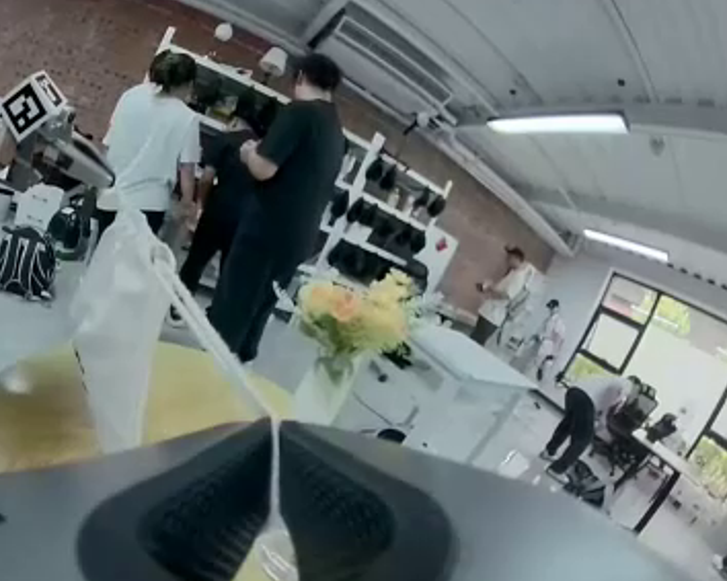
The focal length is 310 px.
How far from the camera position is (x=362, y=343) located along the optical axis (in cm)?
39.1

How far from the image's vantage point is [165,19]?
6.343ft

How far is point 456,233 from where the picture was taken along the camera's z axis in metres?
4.506

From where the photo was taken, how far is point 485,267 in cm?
503.6

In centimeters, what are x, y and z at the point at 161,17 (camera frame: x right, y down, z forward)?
(-179.1, -267.9, 190.6)

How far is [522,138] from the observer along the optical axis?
338.5cm

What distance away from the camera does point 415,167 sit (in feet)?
12.459

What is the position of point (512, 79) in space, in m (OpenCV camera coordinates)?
(1.427, -1.830, 2.416)

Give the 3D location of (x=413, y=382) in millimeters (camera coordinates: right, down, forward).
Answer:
(254, 451, 1531)

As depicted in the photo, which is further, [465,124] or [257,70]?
[465,124]

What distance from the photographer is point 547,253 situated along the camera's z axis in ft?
18.903

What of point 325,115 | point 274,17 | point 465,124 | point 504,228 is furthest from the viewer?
point 504,228

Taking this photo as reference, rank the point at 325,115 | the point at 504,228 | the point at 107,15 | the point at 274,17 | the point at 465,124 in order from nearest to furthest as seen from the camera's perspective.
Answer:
the point at 325,115 → the point at 107,15 → the point at 274,17 → the point at 465,124 → the point at 504,228

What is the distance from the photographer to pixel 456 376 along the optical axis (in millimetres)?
1262

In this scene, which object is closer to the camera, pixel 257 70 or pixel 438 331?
pixel 438 331

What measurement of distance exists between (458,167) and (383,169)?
5.768 ft

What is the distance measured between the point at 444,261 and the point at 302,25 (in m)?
3.119

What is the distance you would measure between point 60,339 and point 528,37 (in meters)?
3.672

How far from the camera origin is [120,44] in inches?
71.48

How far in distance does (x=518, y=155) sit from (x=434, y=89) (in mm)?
1748

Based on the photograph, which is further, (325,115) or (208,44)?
(208,44)

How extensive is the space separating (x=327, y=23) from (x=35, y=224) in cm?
325.8

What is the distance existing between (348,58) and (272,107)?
102.0cm
